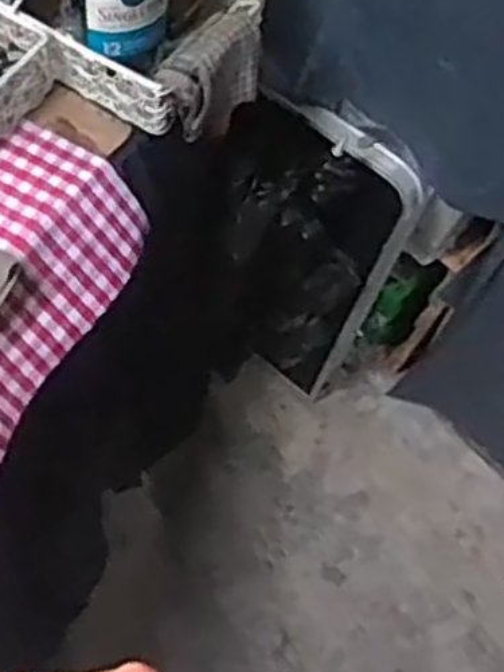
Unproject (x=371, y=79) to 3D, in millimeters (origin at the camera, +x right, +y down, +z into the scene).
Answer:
(153, -326, 1187)

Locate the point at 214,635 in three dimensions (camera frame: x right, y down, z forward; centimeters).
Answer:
(-6.5, 44.0, 153.9)

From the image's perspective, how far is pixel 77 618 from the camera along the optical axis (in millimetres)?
1514

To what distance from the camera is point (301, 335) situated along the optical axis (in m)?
1.45

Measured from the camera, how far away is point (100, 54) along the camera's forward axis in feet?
3.14

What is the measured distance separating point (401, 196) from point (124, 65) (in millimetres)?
438

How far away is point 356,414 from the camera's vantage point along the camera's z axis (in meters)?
1.66

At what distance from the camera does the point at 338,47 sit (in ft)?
3.87

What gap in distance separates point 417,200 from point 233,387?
0.52m

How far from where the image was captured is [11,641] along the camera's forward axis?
4.810 ft

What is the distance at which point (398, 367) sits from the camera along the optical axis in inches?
65.32

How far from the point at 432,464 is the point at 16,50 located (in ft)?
3.28

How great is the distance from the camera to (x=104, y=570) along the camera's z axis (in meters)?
1.54

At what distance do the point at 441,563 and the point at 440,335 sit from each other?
13.85 inches

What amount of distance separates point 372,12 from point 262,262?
379 mm

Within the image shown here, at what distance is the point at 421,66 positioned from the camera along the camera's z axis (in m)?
1.14

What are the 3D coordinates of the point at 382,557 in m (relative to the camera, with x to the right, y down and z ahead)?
(0.194, 0.331, 1.596)
